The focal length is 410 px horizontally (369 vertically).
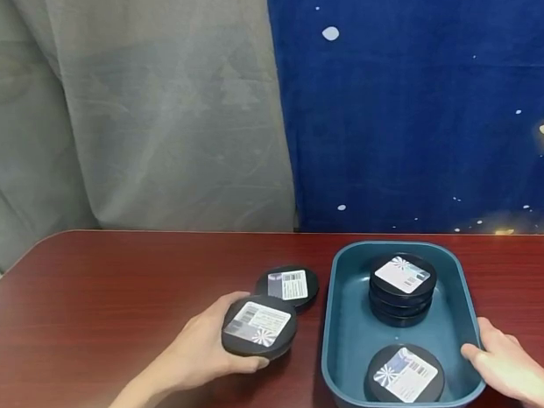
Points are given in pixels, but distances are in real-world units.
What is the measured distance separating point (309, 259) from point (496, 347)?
0.965 feet

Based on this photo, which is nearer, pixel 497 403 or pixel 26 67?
pixel 497 403

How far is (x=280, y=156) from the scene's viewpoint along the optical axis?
578 millimetres

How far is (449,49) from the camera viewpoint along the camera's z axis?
453mm

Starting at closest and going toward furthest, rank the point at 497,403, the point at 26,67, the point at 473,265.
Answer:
1. the point at 497,403
2. the point at 473,265
3. the point at 26,67

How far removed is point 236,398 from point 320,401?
8.5 centimetres

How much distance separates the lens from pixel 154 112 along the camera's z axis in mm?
600

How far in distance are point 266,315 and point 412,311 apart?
17.4 cm

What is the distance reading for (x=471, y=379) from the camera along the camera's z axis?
1.330ft

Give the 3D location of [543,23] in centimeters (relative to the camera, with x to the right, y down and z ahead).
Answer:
(30.6, -23.2, 41.1)

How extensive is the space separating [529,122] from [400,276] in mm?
288

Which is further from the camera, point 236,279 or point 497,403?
point 236,279

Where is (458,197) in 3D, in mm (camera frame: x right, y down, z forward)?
(276, -10, 582)

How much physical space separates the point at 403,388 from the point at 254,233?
14.16 inches

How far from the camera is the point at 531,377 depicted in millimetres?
322

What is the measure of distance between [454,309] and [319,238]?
24.7 centimetres

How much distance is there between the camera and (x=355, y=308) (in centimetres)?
52.4

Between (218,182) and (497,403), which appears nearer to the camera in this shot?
(497,403)

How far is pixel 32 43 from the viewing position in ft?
2.15

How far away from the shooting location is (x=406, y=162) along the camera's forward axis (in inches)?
21.87

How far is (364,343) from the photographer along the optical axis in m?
0.49

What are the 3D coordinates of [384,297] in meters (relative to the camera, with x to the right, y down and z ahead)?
(0.132, 0.125, 0.481)

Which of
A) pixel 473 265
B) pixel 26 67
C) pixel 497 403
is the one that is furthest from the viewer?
pixel 26 67
